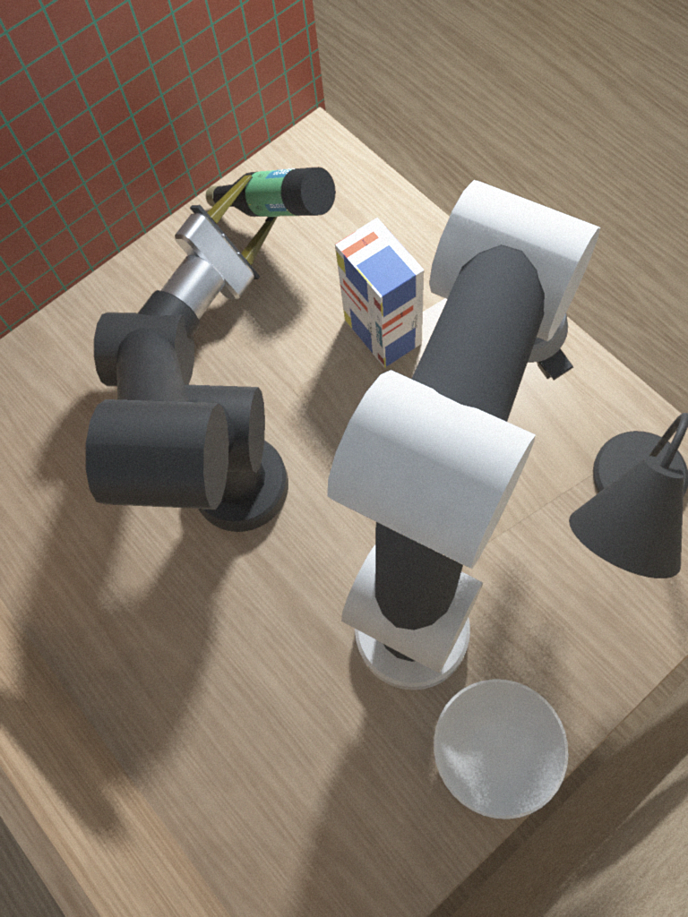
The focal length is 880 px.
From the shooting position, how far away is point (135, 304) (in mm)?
1263

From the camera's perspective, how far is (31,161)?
3.536 ft

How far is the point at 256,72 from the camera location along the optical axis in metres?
1.232

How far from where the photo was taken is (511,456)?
1.861 ft

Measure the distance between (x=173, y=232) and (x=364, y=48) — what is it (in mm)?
1311

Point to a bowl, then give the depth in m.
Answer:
[501, 749], 1.000 m

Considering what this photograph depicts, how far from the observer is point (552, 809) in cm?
160.9

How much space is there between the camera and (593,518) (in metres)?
0.865

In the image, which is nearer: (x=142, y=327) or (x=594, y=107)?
(x=142, y=327)

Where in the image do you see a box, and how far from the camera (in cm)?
(381, 291), 103.6 cm

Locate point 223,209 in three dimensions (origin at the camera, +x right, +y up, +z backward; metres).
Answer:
(-0.159, 0.328, -1.159)

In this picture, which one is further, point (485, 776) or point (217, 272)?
point (217, 272)

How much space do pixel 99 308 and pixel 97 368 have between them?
20.3 centimetres

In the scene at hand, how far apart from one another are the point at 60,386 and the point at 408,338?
1.593 feet

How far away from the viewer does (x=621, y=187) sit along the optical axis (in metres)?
2.112

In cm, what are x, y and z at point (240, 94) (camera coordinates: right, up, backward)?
(-14.6, 51.4, -124.1)

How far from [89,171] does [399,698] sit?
778mm

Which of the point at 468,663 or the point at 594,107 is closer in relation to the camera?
the point at 468,663

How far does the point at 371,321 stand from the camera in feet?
3.683
